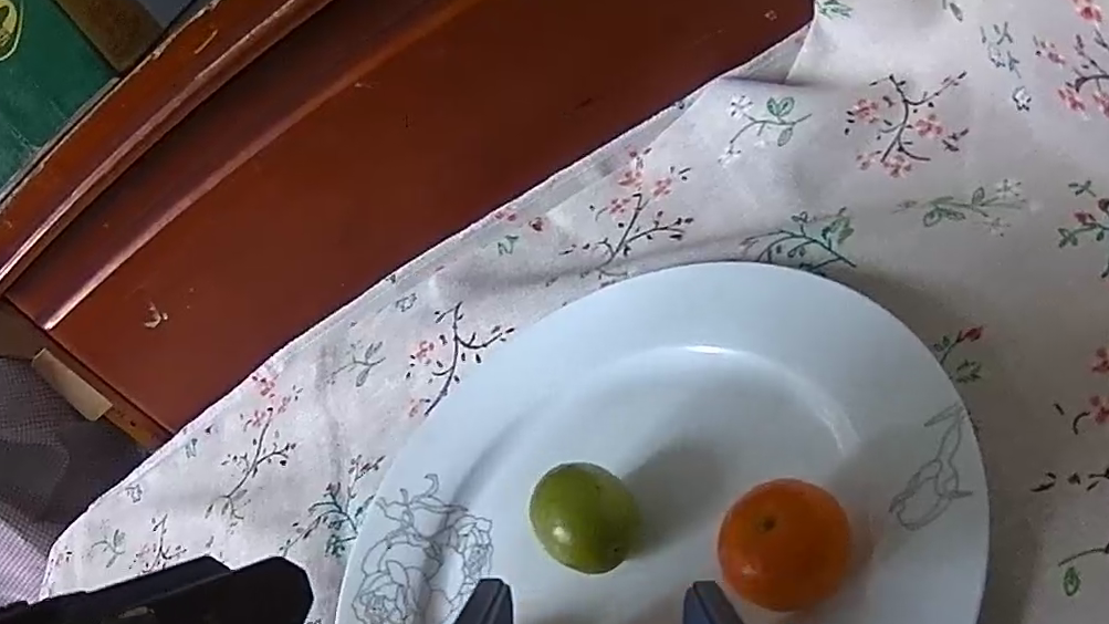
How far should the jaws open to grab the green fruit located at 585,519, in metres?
0.03 metres
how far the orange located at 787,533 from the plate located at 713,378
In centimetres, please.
8 centimetres
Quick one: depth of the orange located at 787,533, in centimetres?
19 centimetres
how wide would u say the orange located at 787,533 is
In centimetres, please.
3 centimetres
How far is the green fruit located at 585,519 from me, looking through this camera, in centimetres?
22 centimetres
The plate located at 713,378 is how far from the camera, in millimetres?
256 millimetres
